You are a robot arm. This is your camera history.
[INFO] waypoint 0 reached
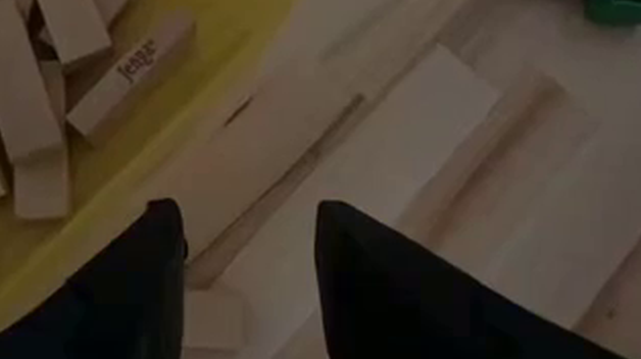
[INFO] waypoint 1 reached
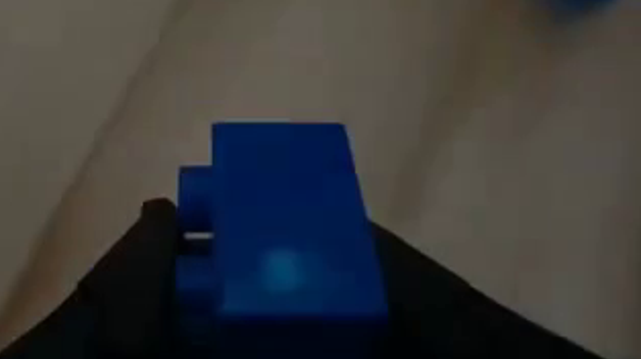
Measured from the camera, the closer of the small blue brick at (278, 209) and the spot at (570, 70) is the small blue brick at (278, 209).
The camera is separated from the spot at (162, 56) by twenty-seven centimetres.
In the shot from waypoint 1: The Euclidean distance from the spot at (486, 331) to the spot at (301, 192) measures three centimetres.
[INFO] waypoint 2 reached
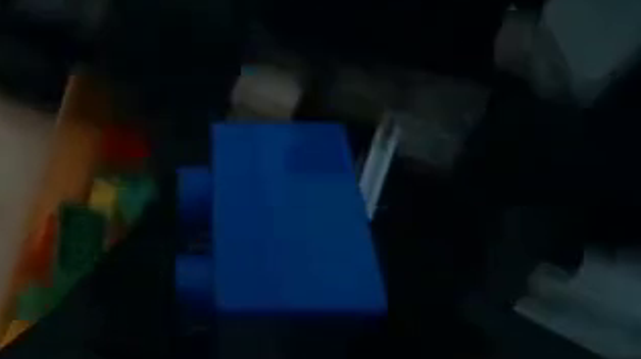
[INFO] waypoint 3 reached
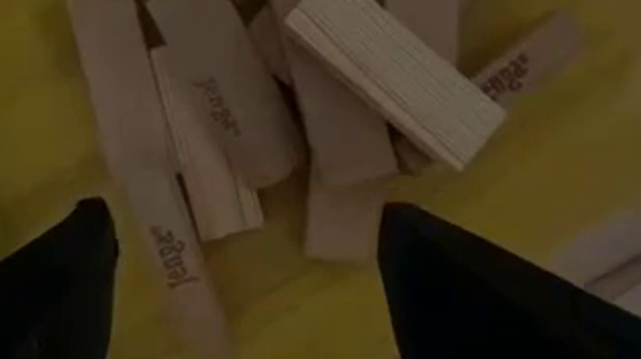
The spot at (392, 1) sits twenty-two centimetres from the camera.
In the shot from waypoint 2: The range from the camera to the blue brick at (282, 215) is eight centimetres.
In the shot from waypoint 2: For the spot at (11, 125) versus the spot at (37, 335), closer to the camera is the spot at (37, 335).
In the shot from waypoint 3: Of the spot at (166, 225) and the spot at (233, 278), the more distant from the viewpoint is the spot at (233, 278).
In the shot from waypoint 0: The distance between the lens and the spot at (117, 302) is seven centimetres.
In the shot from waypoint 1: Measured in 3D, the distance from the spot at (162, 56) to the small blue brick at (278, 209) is twenty centimetres.
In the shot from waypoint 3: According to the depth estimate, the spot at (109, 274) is nine centimetres from the camera.
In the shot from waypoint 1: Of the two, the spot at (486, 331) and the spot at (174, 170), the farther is the spot at (174, 170).
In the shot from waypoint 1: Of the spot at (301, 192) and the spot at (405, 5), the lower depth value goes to the spot at (301, 192).
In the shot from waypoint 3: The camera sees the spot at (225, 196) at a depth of twenty-three centimetres.
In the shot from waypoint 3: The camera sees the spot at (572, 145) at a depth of twenty-seven centimetres.
